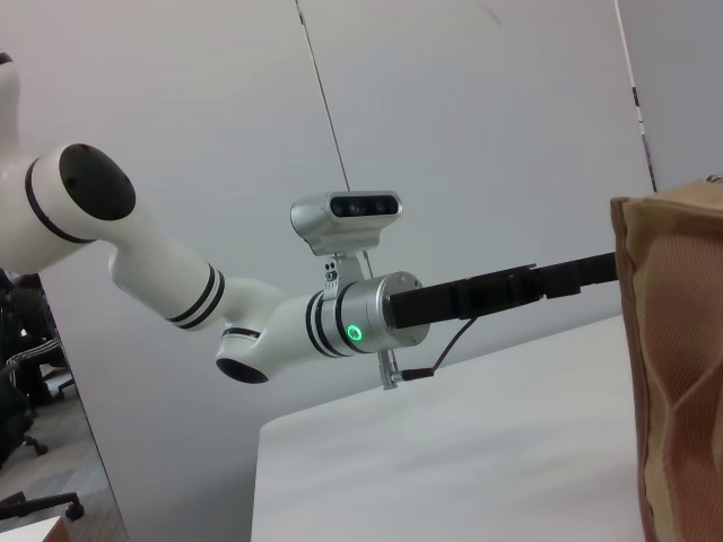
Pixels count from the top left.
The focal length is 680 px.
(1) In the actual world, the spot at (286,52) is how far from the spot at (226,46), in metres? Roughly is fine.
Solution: Approx. 0.07 m
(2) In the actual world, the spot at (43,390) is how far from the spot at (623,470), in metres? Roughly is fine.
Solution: Approx. 4.23 m
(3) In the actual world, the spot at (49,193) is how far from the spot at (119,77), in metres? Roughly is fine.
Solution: Approx. 0.38 m
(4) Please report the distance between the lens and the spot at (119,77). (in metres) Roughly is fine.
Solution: Approx. 0.82 m
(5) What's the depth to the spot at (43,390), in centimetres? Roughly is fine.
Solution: Approx. 415 cm
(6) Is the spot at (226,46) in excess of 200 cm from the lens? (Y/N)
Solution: N
